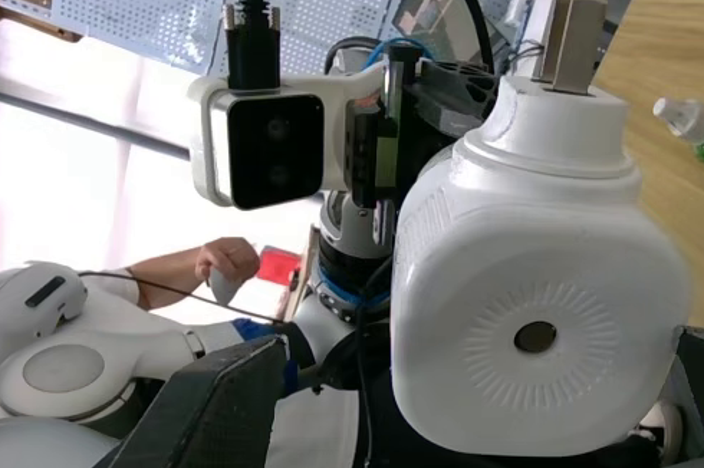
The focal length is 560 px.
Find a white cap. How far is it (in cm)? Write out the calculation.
Pixel: (691, 119)
Endpoints: (676, 135), (693, 101)
Size in pixels = √((693 - 676)² + (135 - 101)²) = 38 px
Physical size ≈ 2.4 cm
Depth = focal length × physical size / size in pixels = 560 × 2.4 / 38 = 35.4 cm
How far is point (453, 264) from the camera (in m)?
0.09
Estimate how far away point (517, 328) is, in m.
0.10
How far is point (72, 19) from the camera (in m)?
1.42
